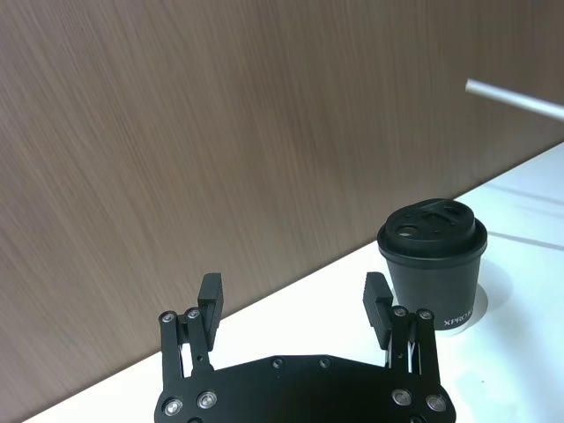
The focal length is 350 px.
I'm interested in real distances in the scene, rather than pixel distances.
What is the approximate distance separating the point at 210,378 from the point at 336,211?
34.2cm

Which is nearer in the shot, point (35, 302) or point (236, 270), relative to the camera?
point (35, 302)

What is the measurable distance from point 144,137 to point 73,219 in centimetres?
10.2

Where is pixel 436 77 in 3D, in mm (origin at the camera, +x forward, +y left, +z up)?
(453, -205, 178)

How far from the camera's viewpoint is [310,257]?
456mm

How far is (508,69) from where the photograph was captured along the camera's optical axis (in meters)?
0.503

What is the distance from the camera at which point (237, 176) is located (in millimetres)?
381

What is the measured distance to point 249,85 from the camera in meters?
0.356

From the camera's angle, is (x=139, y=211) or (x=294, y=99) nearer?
(x=139, y=211)

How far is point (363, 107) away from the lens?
0.421m

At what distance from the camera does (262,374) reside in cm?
13.0

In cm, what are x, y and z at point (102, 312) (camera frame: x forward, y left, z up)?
(36.2, 18.8, -10.4)

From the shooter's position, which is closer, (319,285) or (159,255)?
(159,255)

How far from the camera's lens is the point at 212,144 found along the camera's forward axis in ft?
1.178

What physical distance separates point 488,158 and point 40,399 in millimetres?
672

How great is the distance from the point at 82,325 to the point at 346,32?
0.424 meters

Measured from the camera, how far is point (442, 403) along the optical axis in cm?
11.3
